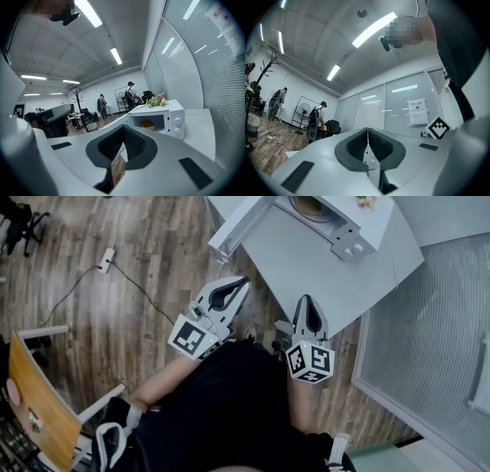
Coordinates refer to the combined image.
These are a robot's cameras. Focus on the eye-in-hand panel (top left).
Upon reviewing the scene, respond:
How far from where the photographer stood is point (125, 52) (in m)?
3.226

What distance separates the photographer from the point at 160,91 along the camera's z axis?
2.172 m

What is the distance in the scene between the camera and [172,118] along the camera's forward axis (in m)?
0.346

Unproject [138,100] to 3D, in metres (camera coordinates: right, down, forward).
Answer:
(0.710, 0.113, 2.560)

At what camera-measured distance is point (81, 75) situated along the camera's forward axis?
4.597m

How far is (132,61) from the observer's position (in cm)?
394.8

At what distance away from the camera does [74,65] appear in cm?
309.5

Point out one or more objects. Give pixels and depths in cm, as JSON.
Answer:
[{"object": "microwave", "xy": [170, 116], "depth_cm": 35.2}]

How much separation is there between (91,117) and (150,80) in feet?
15.495

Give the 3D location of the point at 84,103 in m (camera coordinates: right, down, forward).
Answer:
(-3.778, 0.532, 5.368)

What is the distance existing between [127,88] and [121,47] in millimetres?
2575

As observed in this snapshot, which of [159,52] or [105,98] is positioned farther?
[105,98]

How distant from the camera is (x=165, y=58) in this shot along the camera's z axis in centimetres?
114.6

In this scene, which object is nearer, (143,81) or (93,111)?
(143,81)

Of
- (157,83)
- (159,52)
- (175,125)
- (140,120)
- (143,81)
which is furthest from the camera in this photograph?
(143,81)

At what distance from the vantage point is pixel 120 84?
14.919ft

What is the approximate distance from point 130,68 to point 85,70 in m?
3.535

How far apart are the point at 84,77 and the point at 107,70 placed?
2.395 m
